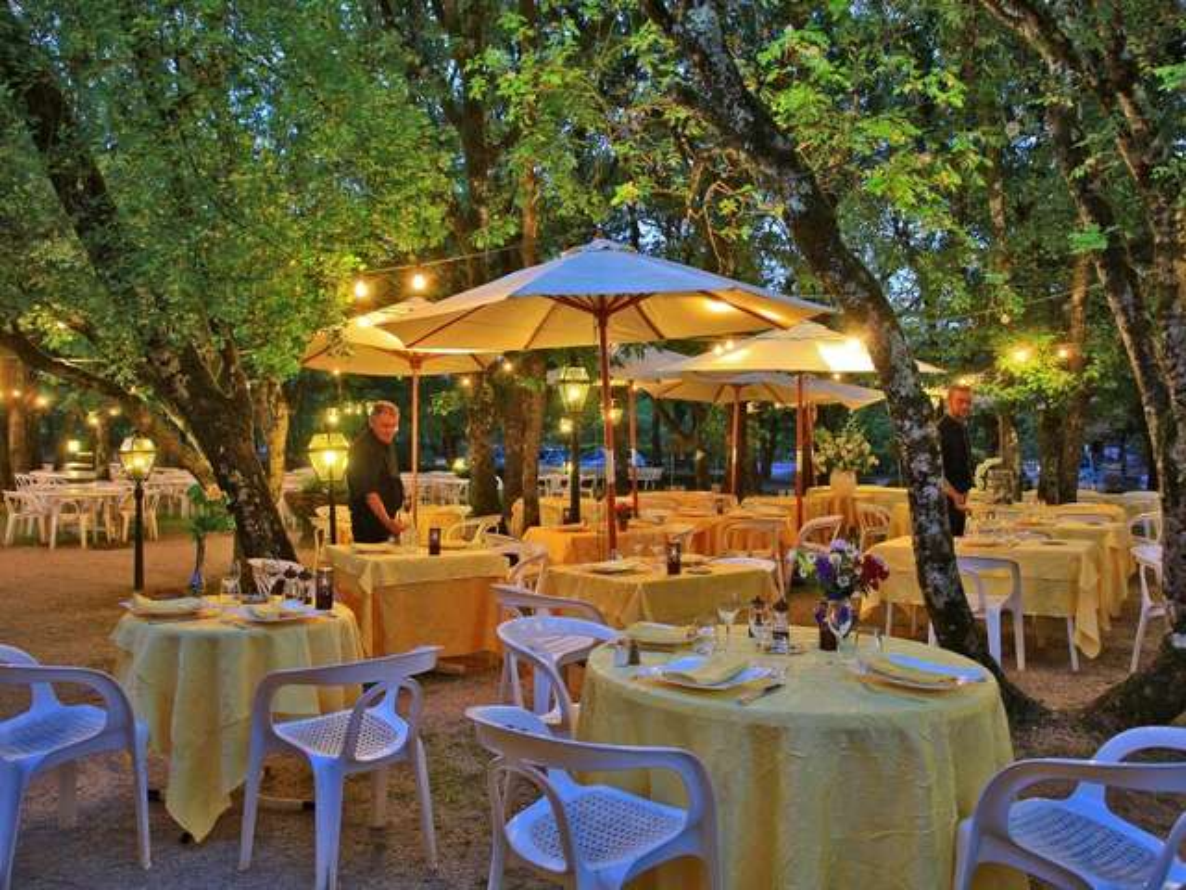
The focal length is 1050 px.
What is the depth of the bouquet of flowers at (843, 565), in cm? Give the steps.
Edges: (817, 589), (882, 561)
Physical size ~ 24.7 cm
Size in the image = sqrt((882 - 817)**2 + (589 - 561)**2) = 71 px
Depth = focal length * physical size / size in the image = 1050 * 24.7 / 71 = 365.3 cm
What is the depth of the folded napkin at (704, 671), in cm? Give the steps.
Edges: (662, 671), (745, 669)
Physical size ~ 24.9 cm
Size in the image = sqrt((745 - 662)**2 + (671 - 669)**2) = 83 px
Depth = focal length * physical size / size in the image = 1050 * 24.9 / 83 = 315.0 cm
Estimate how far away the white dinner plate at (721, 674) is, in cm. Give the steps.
Edges: (651, 668), (772, 681)
Physical size ~ 36.5 cm
Size in the image = sqrt((772 - 651)**2 + (681 - 668)**2) = 122 px
Depth = focal length * physical size / size in the image = 1050 * 36.5 / 122 = 314.1 cm
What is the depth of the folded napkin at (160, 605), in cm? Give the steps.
Edges: (127, 604), (203, 608)
Physical size ~ 33.0 cm
Size in the image = sqrt((203 - 127)**2 + (608 - 604)**2) = 76 px
Depth = focal length * physical size / size in the image = 1050 * 33.0 / 76 = 455.9 cm
